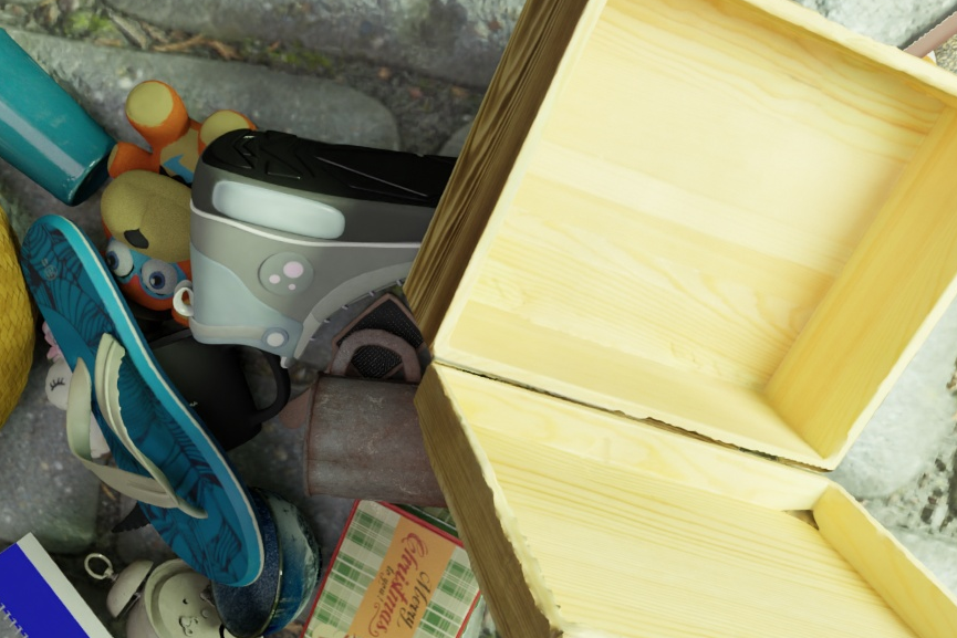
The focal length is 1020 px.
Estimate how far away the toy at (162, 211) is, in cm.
72.0
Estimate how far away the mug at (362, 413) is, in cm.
71.5
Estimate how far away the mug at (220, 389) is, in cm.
74.8
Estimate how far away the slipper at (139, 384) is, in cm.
70.4
